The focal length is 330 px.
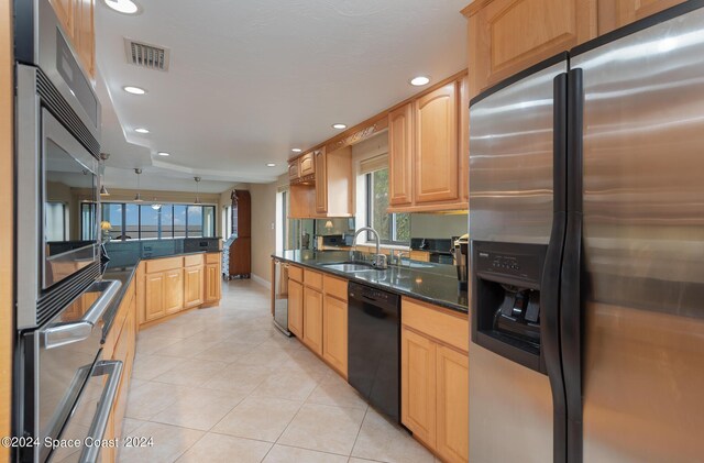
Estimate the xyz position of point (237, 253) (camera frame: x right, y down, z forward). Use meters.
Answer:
(-2.87, 0.55, 8.34)

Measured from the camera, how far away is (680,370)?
765 millimetres

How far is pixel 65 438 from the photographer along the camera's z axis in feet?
2.26

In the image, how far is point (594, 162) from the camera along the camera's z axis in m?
0.91

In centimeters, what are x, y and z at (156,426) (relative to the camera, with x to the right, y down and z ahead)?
(-123, 123, 211)

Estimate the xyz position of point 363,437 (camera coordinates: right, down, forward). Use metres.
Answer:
(0.07, 1.24, 2.02)

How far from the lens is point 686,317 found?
2.47ft

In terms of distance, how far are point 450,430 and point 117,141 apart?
13.6 feet

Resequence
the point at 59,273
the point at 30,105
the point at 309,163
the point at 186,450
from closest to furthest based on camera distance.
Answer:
1. the point at 30,105
2. the point at 59,273
3. the point at 186,450
4. the point at 309,163

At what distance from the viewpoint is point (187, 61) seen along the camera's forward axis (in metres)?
1.99

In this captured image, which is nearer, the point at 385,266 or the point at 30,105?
the point at 30,105

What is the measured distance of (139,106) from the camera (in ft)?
9.04

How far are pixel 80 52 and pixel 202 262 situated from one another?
4.62m

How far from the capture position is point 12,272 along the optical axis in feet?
1.82

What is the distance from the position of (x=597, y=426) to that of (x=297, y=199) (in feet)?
14.2

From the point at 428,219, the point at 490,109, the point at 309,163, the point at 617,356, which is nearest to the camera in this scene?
the point at 617,356

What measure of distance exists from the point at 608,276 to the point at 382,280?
5.02ft

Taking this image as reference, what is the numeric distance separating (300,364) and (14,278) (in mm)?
2770

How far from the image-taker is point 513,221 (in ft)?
3.85

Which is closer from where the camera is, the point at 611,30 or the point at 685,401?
the point at 685,401

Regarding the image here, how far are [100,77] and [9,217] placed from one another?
2.13 metres

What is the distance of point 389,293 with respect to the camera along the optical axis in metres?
2.09
